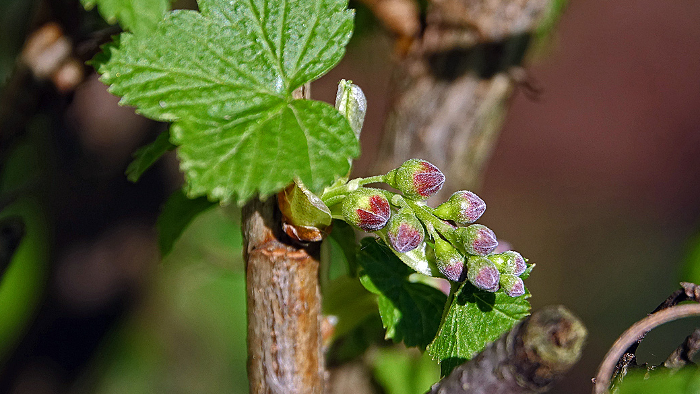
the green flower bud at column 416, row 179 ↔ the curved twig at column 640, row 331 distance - 35 millimeters
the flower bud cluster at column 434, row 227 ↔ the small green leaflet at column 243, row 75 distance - 32 millimeters
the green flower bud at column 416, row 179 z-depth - 133 millimeters
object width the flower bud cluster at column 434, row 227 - 11 millimeters
